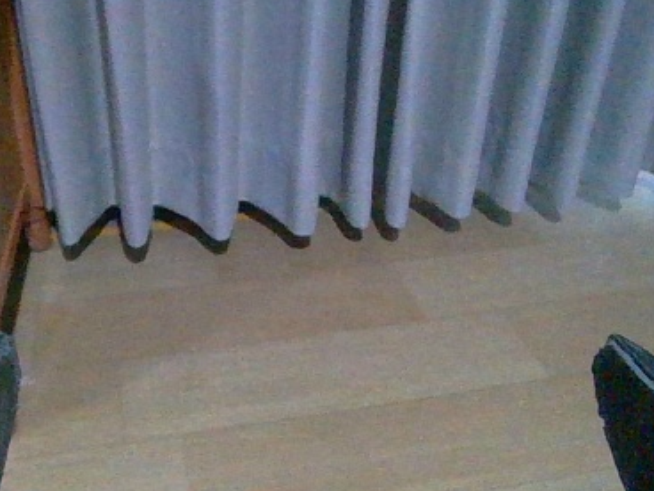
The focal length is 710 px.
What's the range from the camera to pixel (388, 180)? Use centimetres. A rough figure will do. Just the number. 106
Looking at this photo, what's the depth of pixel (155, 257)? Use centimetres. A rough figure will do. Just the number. 107
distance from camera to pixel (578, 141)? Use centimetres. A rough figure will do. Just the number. 110
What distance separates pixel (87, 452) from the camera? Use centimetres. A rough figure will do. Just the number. 77
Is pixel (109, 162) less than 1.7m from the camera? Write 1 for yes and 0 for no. 1
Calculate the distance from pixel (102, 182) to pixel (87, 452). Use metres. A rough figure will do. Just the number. 0.40
